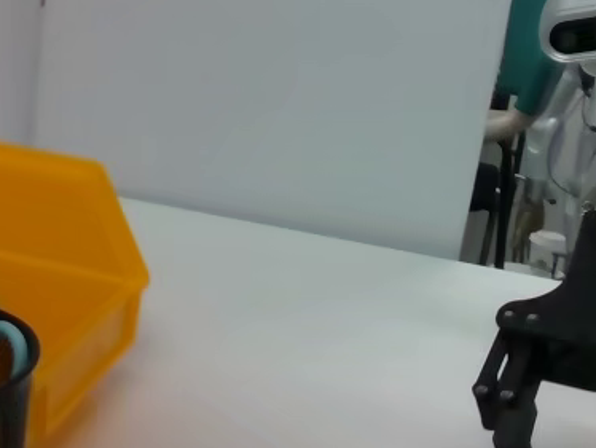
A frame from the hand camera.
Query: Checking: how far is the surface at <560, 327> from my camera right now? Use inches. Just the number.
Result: 17.4
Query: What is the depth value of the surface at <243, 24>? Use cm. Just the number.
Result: 83.0
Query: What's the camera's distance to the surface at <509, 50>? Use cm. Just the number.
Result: 170.6
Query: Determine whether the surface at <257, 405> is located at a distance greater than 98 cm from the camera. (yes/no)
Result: no
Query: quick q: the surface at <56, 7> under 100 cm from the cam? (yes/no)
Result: yes
